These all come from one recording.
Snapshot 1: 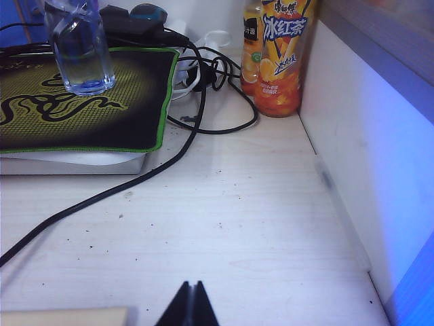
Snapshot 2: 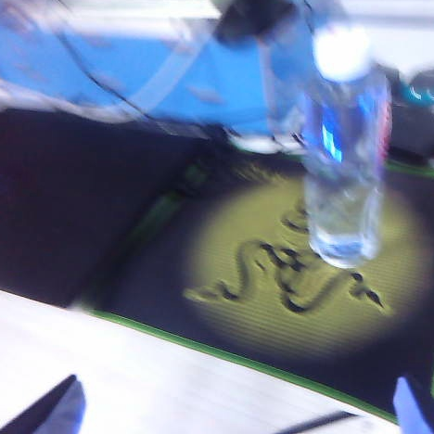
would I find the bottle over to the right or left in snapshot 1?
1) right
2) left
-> 2
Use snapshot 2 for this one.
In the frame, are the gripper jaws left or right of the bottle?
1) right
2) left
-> 2
